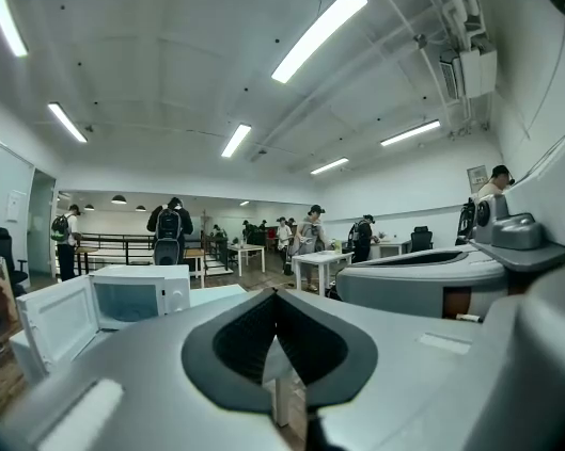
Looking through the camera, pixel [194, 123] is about 9.6 feet away.
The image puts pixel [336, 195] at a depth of 18.1 feet.
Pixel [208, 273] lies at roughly 13.0 feet from the camera.
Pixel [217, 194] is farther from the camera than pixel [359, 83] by 7.3 feet.
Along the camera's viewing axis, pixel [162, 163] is 10.9 feet out.
